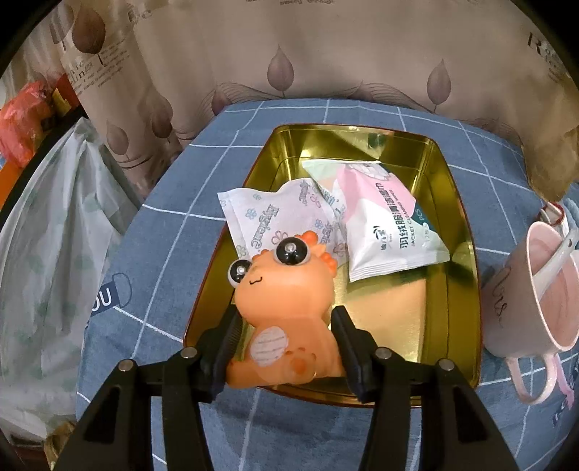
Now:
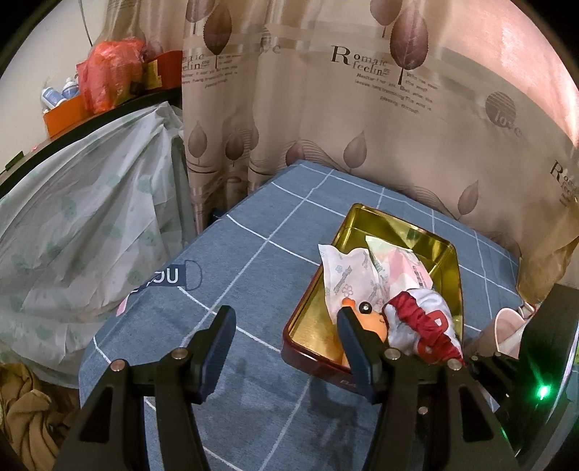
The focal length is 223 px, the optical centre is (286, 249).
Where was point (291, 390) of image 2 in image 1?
[237, 401]
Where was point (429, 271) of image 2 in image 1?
[409, 183]
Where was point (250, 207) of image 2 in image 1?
[166, 183]
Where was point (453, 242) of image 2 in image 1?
[433, 137]
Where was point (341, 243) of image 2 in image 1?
[266, 184]
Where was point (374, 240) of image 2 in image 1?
[315, 163]
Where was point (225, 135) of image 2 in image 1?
[145, 118]
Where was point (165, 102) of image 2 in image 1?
[81, 118]
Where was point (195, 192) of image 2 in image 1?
[141, 186]
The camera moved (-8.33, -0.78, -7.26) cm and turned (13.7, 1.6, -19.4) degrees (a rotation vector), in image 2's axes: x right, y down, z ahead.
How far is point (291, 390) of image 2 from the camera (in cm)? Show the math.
In image 1: (237, 401)
Lens distortion: too large to triangulate
Depth ≈ 17.5 cm
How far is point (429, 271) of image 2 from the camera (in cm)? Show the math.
In image 1: (409, 183)
Lens distortion: too large to triangulate
Depth ≈ 29.5 cm
